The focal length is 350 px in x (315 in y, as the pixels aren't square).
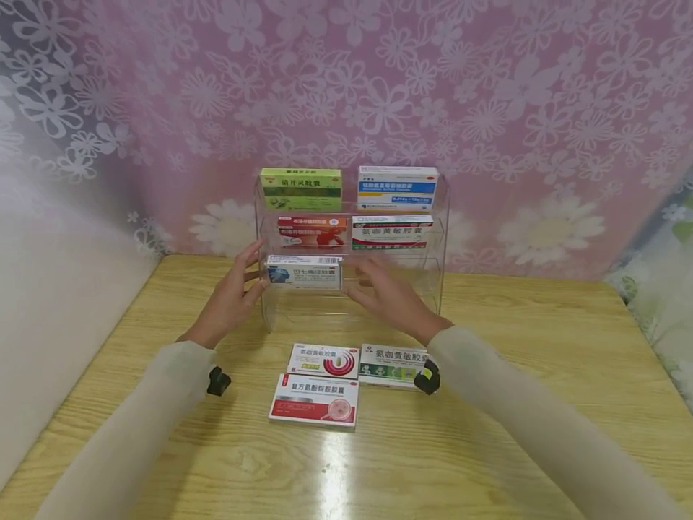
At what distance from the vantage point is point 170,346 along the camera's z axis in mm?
454

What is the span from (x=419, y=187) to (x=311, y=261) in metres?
0.221

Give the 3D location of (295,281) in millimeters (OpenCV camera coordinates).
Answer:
(-87, 42, 605)

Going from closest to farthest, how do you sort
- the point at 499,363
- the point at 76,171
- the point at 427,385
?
the point at 499,363 → the point at 427,385 → the point at 76,171

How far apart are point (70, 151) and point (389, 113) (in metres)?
0.456

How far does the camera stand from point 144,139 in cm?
56.9

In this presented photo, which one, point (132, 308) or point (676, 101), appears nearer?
point (676, 101)

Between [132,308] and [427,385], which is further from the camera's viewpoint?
[132,308]

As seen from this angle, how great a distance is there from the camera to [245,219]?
2.329ft

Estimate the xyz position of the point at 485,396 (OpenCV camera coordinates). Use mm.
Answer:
(152, 165, 373)

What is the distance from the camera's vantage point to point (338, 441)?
51.0 cm

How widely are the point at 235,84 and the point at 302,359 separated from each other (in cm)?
47.3

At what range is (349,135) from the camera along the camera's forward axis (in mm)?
531

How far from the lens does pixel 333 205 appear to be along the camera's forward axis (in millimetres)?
580

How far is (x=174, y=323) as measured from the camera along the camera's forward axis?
67.6 centimetres

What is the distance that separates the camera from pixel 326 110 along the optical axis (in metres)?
0.507

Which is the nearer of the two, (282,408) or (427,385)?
(427,385)

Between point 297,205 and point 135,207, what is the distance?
0.328 meters

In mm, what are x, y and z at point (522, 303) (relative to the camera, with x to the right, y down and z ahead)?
(359, 98, 695)

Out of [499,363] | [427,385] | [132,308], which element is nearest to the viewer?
[499,363]

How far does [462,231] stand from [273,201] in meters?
0.365

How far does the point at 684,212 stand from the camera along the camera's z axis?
0.580 m

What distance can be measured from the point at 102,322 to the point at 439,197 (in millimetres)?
628
